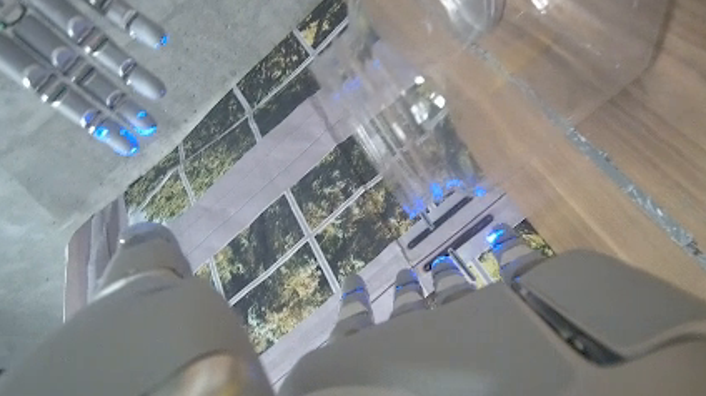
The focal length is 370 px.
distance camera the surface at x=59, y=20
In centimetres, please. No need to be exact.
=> Estimated at 26 cm.
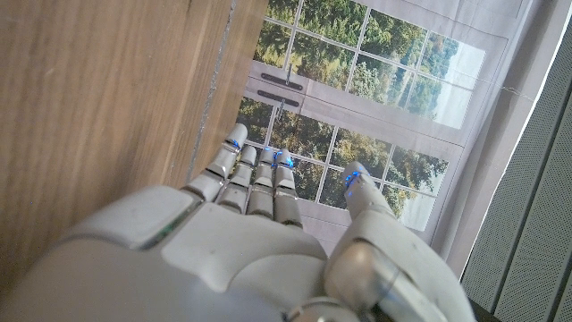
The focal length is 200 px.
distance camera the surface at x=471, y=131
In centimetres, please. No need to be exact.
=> Estimated at 64 cm.
